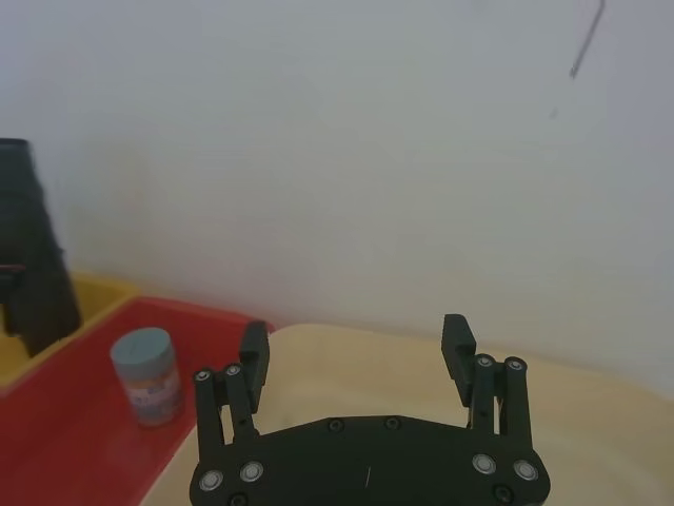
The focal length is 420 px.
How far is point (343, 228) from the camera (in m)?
0.391
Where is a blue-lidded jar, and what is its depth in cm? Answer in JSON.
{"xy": [143, 355], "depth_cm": 35.6}
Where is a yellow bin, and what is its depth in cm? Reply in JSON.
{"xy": [101, 295], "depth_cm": 48.8}
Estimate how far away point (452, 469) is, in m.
0.099
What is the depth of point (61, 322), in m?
0.390
